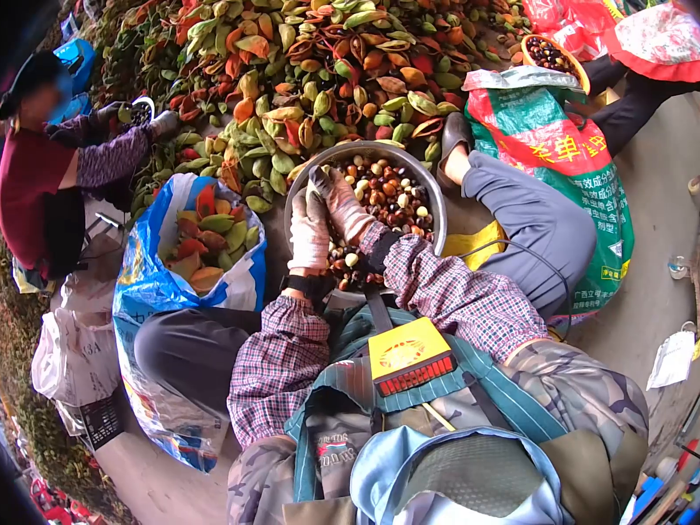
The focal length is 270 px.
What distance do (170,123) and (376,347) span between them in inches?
33.07

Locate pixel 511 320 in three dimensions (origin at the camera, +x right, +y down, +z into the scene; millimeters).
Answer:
(181, 65, 259)

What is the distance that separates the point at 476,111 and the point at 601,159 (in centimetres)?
30.8

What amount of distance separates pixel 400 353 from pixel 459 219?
0.486m

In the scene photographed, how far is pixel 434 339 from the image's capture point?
0.918 feet

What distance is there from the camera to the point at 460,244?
62.3 cm

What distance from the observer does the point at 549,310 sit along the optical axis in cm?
32.9

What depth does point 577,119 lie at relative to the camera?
39.8cm

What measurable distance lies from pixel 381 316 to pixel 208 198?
0.518m

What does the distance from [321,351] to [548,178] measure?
0.602 metres

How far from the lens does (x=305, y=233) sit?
382 millimetres

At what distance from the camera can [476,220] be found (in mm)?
621

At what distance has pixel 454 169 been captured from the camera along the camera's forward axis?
568mm

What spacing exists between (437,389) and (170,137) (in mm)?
926

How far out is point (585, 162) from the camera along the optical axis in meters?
0.358

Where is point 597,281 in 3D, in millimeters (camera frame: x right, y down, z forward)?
(571, 42, 425)

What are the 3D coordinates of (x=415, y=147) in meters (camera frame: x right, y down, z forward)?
(0.162, -0.292, 0.624)

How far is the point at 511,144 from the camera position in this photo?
1.618 ft
